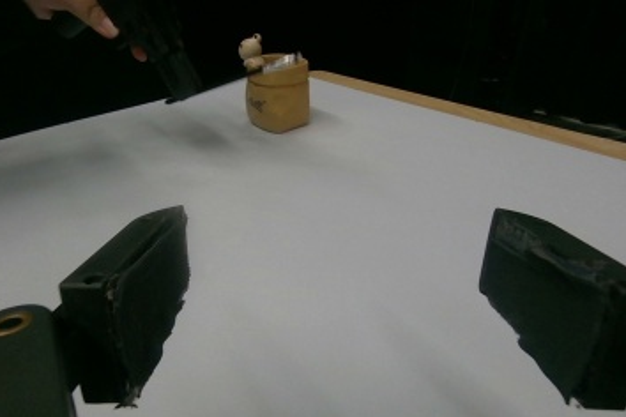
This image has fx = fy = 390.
I'm about to grab the small tan holder at [276, 90]. How wide is it (m)? Return JSON.
Answer: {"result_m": 0.075}
How far away does the small tan holder at [276, 90] sit from the point where this was shot (m)? Return JSON.
Answer: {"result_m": 0.437}
